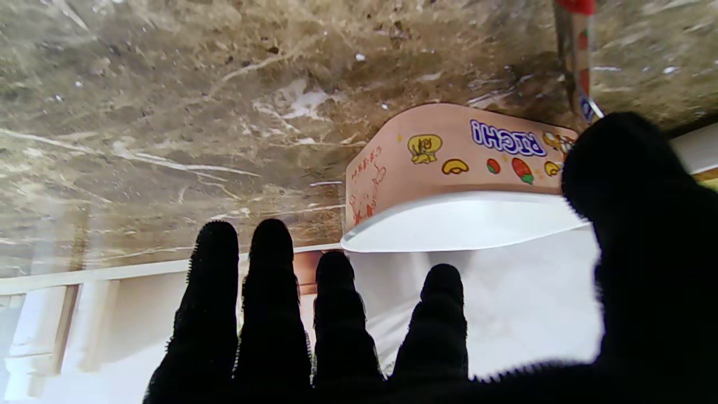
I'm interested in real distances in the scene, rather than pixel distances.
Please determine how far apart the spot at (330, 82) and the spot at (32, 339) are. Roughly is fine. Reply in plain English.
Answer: Straight-line distance, the spot at (330, 82) to the spot at (32, 339): 75 centimetres.
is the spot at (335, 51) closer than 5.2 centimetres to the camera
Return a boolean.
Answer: false
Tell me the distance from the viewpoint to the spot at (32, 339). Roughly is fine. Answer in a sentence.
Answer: By my estimate, the spot at (32, 339) is 54 centimetres from the camera.
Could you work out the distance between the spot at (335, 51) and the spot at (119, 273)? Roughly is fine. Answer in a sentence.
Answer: The Euclidean distance from the spot at (335, 51) to the spot at (119, 273) measures 60 centimetres.
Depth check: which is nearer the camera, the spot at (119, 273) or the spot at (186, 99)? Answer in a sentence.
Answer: Comparing how far the spot at (119, 273) and the spot at (186, 99) are from the camera, the nearer is the spot at (186, 99).
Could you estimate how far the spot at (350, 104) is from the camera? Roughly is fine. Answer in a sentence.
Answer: The estimated depth of the spot at (350, 104) from the camera is 15 centimetres.
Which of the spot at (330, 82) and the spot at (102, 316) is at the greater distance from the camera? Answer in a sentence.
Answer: Between the spot at (330, 82) and the spot at (102, 316), the object deeper in the scene is the spot at (102, 316).
